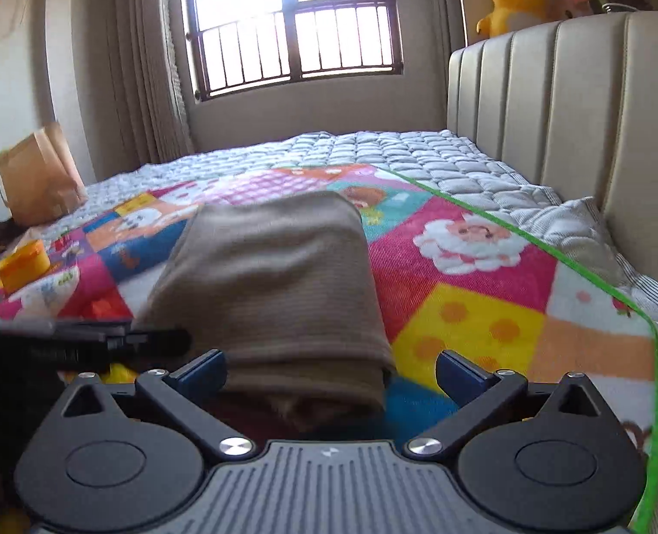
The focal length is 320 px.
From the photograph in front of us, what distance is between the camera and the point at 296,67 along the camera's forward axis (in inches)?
72.09

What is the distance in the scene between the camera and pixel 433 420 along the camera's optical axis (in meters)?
0.162

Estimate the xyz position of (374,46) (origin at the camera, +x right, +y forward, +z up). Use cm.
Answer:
(29.4, 172.0, 144.0)

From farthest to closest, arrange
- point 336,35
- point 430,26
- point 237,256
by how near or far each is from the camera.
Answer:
point 336,35
point 430,26
point 237,256

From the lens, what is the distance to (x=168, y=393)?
0.231 ft

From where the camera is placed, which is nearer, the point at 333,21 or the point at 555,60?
the point at 555,60

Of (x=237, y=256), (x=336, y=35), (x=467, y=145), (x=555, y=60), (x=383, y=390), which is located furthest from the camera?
(x=336, y=35)

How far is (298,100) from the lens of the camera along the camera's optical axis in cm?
187.8

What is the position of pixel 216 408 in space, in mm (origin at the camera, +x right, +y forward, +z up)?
(-67, 170, -84)

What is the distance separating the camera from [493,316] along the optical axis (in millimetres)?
217

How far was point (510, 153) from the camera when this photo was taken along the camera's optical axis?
0.593 meters

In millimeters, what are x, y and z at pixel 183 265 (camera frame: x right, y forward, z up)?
(-92, 190, 2)

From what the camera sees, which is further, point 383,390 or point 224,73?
point 224,73

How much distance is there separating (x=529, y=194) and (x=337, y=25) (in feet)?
6.349

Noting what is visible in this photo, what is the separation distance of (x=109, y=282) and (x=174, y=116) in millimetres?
2006

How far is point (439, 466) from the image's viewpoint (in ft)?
0.159

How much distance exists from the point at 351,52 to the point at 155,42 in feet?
4.441

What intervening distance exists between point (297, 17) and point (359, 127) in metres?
0.909

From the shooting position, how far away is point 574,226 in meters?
0.289

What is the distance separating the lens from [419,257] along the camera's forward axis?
11.68 inches

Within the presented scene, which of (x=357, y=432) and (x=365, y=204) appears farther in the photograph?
(x=365, y=204)

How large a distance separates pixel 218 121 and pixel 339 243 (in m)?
2.149

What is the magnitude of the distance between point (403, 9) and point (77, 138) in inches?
85.04
